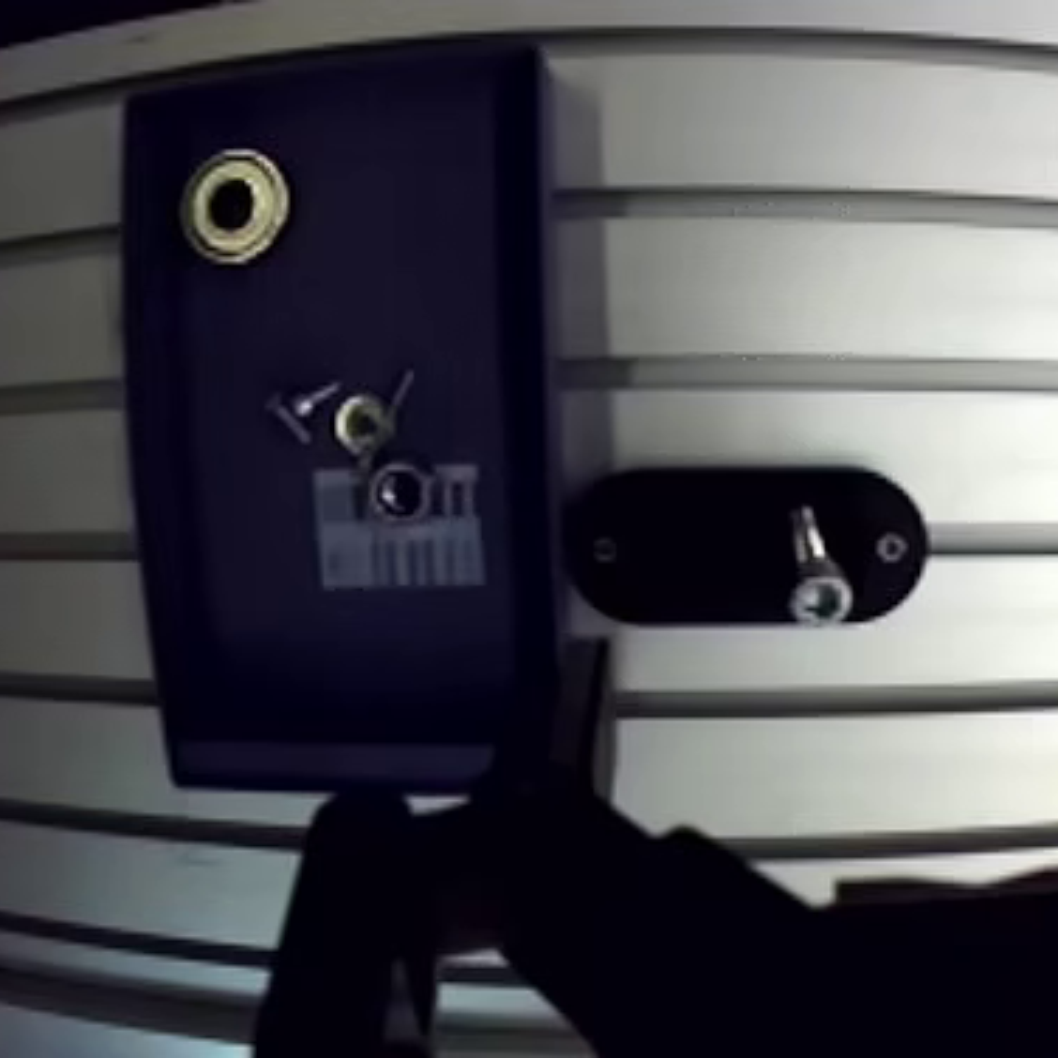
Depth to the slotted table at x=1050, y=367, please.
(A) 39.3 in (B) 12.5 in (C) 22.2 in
(B) 12.5 in

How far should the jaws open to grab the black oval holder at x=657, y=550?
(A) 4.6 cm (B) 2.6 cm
(A) 4.6 cm

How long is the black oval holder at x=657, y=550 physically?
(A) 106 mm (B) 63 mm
(A) 106 mm

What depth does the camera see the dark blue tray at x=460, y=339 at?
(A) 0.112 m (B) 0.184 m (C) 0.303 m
(C) 0.303 m

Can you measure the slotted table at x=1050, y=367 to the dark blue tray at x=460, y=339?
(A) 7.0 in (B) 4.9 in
(A) 7.0 in

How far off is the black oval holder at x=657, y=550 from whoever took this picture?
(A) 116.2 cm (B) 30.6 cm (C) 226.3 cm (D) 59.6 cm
(B) 30.6 cm

